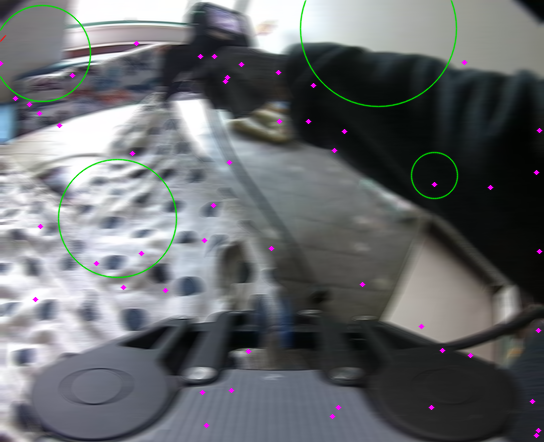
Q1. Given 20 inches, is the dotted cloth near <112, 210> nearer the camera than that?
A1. yep

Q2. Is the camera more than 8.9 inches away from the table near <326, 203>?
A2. yep

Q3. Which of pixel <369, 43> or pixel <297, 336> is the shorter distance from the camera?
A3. pixel <297, 336>

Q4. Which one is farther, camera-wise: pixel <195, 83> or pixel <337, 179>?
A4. pixel <337, 179>

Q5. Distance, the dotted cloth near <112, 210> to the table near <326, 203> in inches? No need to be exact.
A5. 11

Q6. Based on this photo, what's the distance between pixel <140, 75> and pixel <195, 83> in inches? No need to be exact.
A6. 65

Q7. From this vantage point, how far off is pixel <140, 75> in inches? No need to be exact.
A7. 52

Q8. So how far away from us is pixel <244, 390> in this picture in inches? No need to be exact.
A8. 2

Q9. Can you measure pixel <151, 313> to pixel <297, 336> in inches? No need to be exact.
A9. 5

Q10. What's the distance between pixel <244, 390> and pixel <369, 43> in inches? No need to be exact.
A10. 93

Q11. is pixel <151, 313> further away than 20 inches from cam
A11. nope

